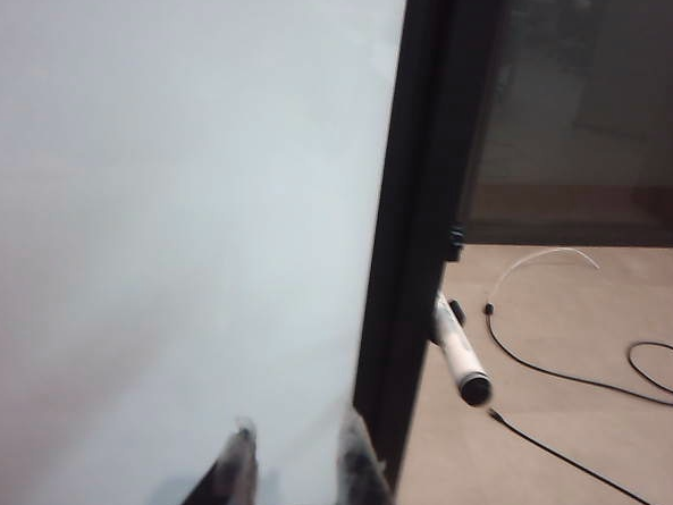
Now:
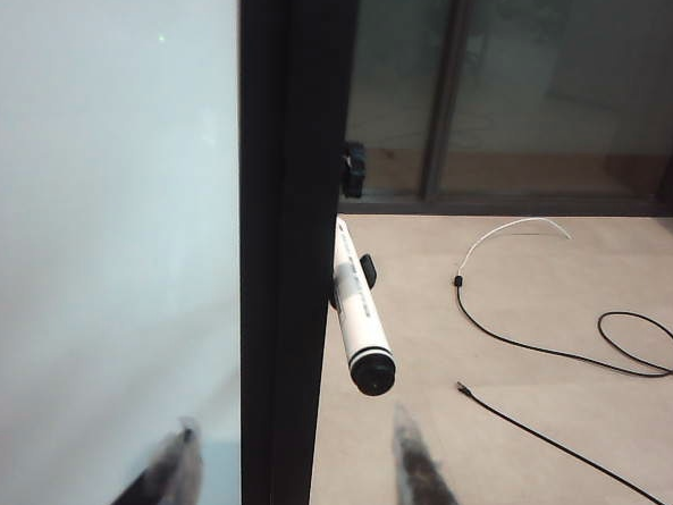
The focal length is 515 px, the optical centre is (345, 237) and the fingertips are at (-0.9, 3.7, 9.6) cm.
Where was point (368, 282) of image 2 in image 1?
[459, 322]
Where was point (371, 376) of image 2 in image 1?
[473, 391]
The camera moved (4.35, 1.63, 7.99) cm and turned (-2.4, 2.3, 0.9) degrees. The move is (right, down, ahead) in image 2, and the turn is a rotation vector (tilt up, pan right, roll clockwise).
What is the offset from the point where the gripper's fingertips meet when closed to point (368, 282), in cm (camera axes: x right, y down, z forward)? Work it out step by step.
Same point in image 1: (459, 322)
Lens distortion: small
Without the rotation = (459, 322) rotated by (2.4, -2.3, -0.9) degrees = (438, 298)
Disparity in x = 438 - 368 = 70 px
Pixels from centre = 438 - 345 = 93 px
Depth = (focal length * move right - pixels from centre * move ahead) / disparity = (515 * 4.35 - 93 * 7.99) / 70 = (2240.25 - 743.07) / 70 = 1497.18 / 70 = 21.4 cm
Right of the camera = (x - centre x) * depth / focal length = (368 - 345) * 21.4 / 515 = 1.0 cm
Down from the camera = (y - centre y) * depth / focal length = (282 - 237) * 21.4 / 515 = 1.9 cm
From the fingertips = (right, down, depth) - fingertips = (1.0, 1.9, 21.4) - (-0.9, 3.7, 9.6) = (1.9, -1.8, 11.8) cm
Between the fingers? no
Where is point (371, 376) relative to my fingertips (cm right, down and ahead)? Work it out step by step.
Same point in image 1: (473, 391)
Lens distortion: small
Without the rotation = (473, 391) rotated by (2.4, -2.3, -0.9) degrees = (452, 365)
Disparity in x = 452 - 371 = 81 px
Pixels from centre = 452 - 345 = 107 px
Depth = (focal length * move right - pixels from centre * move ahead) / disparity = (515 * 4.35 - 107 * 7.99) / 81 = (2240.25 - 854.93) / 81 = 1385.32 / 81 = 17.1 cm
Right of the camera = (x - centre x) * depth / focal length = (371 - 345) * 17.1 / 515 = 0.9 cm
Down from the camera = (y - centre y) * depth / focal length = (376 - 237) * 17.1 / 515 = 4.6 cm
From the fingertips = (right, down, depth) - fingertips = (0.9, 4.6, 17.1) - (-0.9, 3.7, 9.6) = (1.8, 0.9, 7.5) cm
Between the fingers? no
